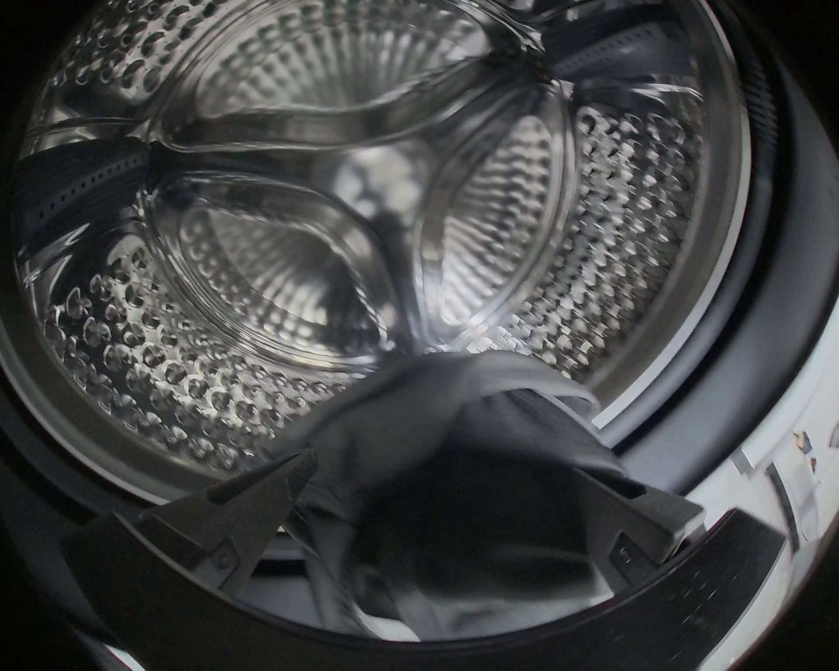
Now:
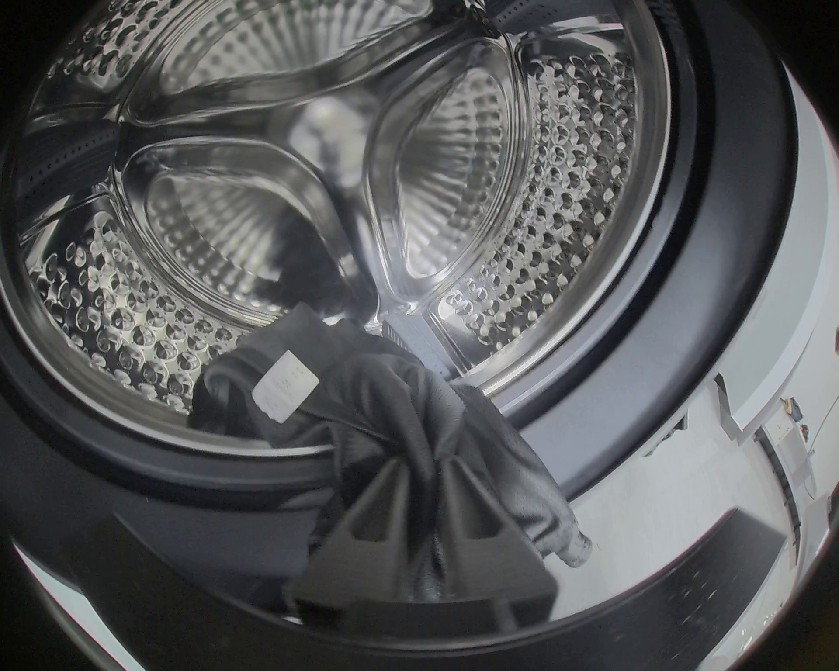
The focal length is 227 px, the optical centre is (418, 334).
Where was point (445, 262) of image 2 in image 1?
[482, 311]
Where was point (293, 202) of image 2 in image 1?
[337, 249]
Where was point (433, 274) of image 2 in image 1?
[466, 319]
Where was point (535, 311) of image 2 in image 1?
[568, 370]
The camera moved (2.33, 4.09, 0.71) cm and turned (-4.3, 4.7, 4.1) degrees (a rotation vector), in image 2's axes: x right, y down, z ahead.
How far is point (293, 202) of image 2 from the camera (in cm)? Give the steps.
Same point in image 1: (337, 249)
Lens distortion: too large to triangulate
Depth ≈ 20.9 cm
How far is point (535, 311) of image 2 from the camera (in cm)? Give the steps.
Same point in image 1: (568, 370)
Lens distortion: too large to triangulate
Depth ≈ 23.4 cm
